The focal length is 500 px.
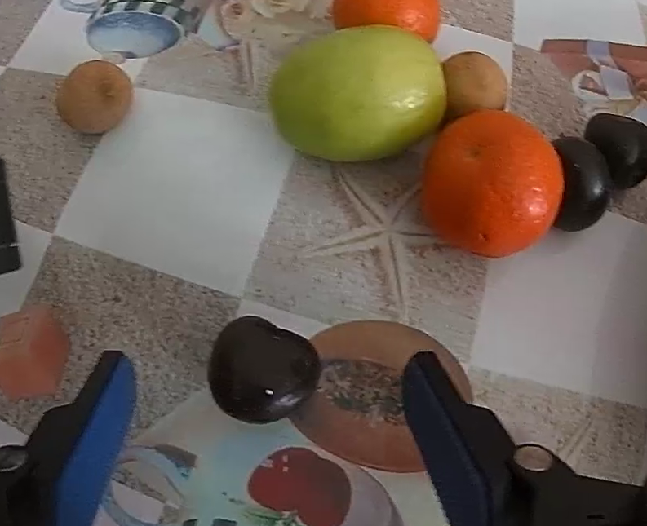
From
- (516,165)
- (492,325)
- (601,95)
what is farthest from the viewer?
(601,95)

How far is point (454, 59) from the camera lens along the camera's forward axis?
0.141m

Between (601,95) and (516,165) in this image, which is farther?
(601,95)

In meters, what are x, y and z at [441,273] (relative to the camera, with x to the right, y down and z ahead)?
(0.034, 0.003, 0.141)

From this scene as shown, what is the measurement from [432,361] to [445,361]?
2.8 centimetres

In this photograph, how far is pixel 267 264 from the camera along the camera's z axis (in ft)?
0.461

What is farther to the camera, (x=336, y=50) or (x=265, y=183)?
(x=265, y=183)

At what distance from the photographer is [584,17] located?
6.86 inches

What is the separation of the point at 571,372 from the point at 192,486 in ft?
0.359

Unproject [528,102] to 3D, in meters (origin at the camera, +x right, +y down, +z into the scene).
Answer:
(0.074, -0.055, 0.161)

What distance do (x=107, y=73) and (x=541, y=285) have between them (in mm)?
150

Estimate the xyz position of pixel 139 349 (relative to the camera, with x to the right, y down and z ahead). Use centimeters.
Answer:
(-5.1, 2.5, 13.2)

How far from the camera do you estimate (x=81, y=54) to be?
16.8cm

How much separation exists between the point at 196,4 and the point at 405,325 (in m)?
0.145

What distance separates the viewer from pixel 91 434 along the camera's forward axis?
82 mm

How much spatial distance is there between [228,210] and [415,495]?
9.6cm

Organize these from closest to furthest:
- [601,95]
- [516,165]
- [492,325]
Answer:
1. [516,165]
2. [492,325]
3. [601,95]

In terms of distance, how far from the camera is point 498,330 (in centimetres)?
13.5

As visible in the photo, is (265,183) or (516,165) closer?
(516,165)

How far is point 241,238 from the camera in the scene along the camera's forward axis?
14.3cm

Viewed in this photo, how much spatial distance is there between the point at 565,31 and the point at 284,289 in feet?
0.500

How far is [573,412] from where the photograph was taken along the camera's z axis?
127mm

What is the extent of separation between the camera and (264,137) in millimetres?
155
